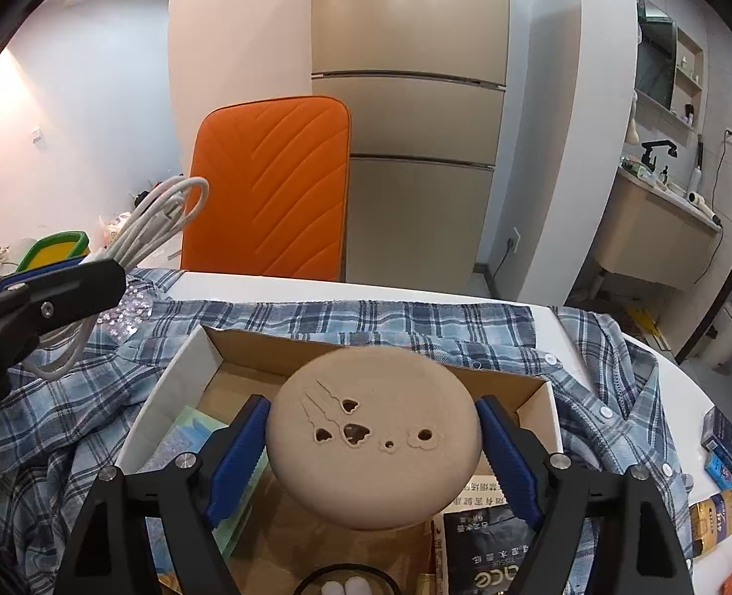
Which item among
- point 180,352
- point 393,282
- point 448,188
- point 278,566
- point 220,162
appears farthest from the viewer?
point 393,282

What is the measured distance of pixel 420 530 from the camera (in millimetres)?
133

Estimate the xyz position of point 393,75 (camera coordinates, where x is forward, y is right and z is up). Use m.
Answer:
(0.640, 0.067, 0.584)

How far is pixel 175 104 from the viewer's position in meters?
1.115

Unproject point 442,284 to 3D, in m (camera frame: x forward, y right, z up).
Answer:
(1.047, 0.267, 0.048)

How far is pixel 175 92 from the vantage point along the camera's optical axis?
106.9 cm

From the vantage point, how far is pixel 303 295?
298 mm

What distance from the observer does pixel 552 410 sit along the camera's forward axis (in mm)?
145

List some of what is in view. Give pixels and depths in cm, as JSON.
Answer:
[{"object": "plaid shirt", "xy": [423, 319], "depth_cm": 27.1}, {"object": "open cardboard box", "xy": [262, 355], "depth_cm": 20.2}, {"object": "black sachet", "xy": [493, 562], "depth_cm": 8.4}]

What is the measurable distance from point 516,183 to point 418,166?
2.122 ft

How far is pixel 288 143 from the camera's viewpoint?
416 mm

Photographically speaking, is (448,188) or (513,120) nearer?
(448,188)

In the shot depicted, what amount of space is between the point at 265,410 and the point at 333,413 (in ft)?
0.086

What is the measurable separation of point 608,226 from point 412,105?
0.899 meters

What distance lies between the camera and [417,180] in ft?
2.705

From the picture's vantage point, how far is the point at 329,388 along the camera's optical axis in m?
0.108

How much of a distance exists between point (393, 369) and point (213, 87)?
1606mm

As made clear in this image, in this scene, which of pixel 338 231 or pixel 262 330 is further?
pixel 338 231
